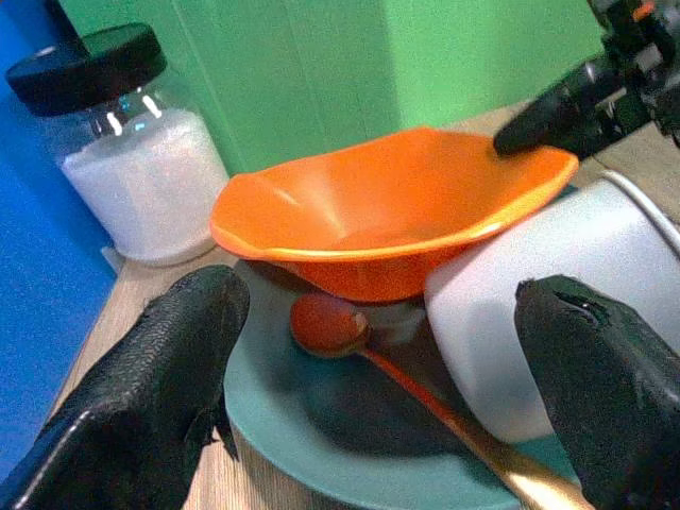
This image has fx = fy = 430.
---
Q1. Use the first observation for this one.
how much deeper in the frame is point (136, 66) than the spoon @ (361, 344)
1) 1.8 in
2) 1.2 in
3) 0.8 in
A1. 1)

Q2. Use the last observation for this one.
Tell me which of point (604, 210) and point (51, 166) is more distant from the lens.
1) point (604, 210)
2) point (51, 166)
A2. 2)

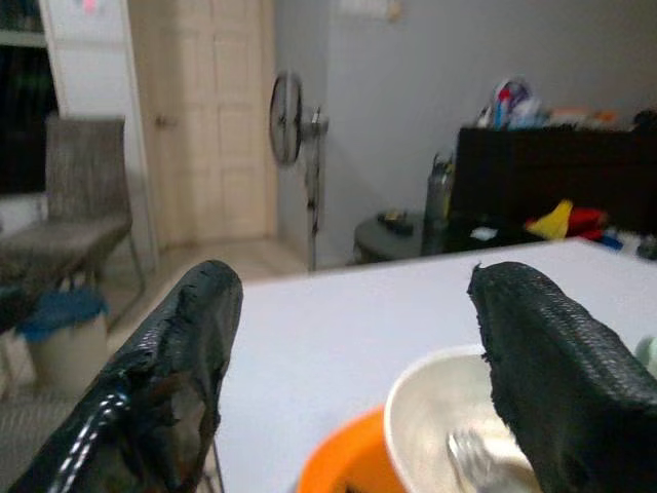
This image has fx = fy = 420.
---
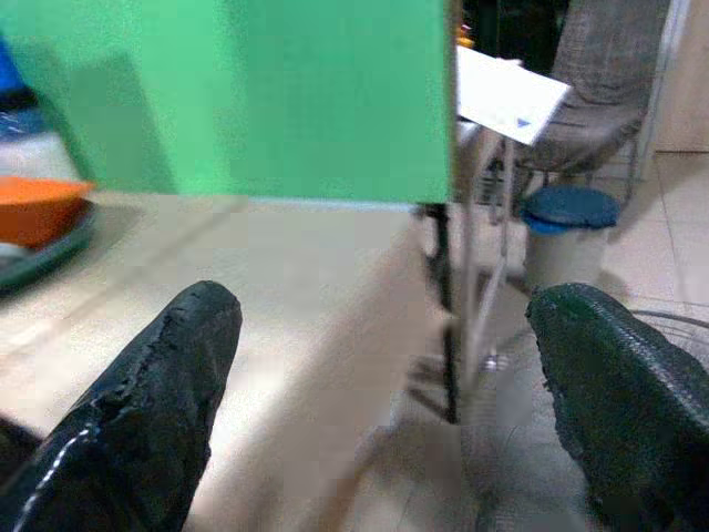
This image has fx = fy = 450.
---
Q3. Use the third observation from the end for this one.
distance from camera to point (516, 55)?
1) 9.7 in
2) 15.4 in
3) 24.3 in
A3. 2)

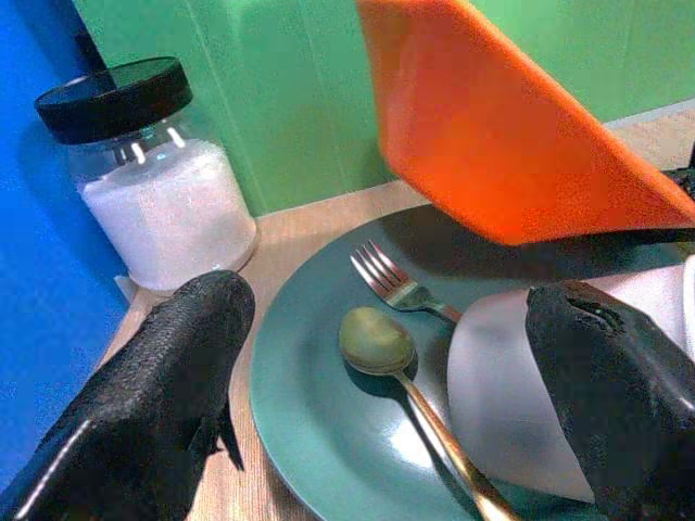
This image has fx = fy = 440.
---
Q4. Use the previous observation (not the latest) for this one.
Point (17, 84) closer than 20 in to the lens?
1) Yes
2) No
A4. 2)

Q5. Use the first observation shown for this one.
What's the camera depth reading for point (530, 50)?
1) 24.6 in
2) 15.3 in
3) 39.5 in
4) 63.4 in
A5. 2)

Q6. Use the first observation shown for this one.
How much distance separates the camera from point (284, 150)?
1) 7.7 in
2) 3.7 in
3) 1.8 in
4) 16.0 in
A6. 4)

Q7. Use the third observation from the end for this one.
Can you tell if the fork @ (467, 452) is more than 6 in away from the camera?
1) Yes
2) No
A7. 1)

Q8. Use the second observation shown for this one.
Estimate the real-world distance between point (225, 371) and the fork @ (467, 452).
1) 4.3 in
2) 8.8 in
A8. 2)

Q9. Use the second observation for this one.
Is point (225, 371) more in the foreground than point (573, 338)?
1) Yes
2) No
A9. 2)

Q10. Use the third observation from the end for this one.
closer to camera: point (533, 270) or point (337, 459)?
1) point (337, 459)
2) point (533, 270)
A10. 2)

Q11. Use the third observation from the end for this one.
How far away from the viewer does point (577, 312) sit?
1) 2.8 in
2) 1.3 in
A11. 1)

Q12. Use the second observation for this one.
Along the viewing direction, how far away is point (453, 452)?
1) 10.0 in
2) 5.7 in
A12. 1)

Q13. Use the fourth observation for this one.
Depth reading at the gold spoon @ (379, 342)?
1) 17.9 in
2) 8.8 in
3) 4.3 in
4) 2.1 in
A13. 2)

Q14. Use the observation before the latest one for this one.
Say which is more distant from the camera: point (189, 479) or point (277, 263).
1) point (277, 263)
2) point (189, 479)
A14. 1)

